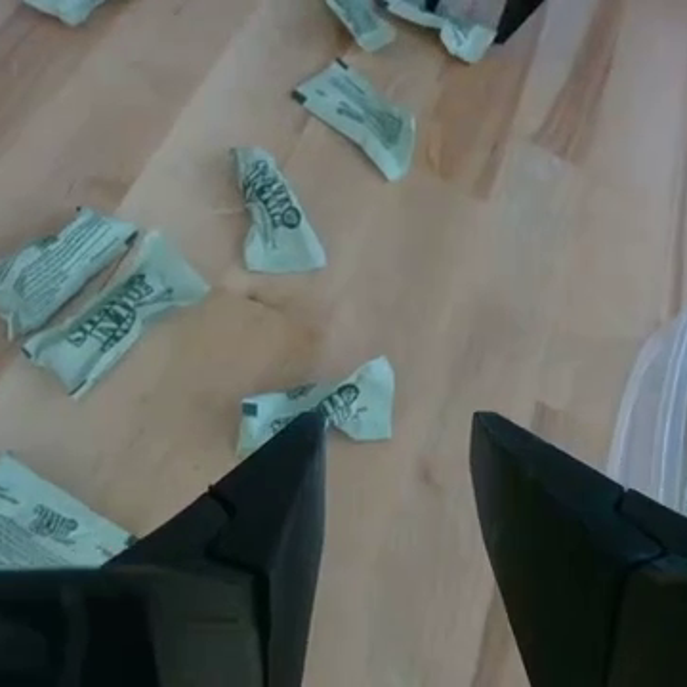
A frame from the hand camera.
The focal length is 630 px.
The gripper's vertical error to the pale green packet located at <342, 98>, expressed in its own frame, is 0.06 meters up.
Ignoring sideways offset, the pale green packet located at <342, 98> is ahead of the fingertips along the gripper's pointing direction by 0.20 meters.
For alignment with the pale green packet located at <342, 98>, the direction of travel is left.
